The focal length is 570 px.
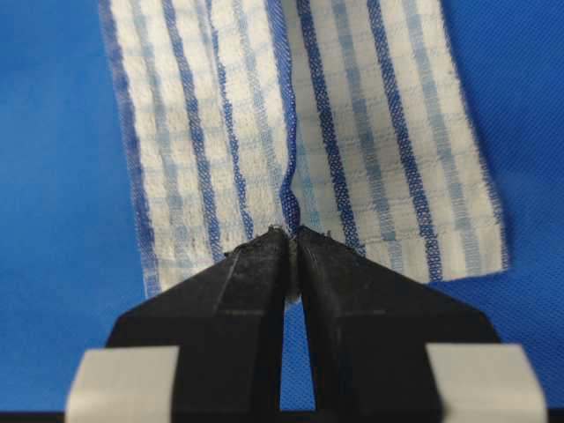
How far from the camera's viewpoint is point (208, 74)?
23.5 cm

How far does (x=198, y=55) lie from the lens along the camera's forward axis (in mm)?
237

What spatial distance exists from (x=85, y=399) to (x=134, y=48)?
20.2cm

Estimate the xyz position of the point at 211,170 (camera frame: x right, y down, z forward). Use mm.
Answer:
(-27, -20, 232)

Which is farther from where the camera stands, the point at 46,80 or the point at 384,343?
the point at 46,80

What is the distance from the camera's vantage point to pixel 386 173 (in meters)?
0.221

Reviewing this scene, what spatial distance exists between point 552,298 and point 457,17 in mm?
114

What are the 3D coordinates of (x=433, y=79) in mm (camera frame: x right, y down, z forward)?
(59, -54, 220)

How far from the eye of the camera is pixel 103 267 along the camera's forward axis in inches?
9.40

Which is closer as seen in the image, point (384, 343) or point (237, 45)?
point (384, 343)

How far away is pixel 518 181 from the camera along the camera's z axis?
0.214m

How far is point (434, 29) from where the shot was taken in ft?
0.729

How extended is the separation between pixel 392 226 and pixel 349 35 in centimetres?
7.8

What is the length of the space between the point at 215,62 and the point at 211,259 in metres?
0.080

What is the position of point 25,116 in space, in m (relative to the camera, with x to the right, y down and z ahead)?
(-0.112, -0.046, 0.254)

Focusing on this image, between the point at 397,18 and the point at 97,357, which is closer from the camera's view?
the point at 97,357

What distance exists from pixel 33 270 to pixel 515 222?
0.197 m

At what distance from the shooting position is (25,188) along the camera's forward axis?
250 millimetres

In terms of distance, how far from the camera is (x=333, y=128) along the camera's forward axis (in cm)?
22.6

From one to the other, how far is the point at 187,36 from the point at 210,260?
0.094 m

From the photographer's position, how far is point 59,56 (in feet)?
0.831
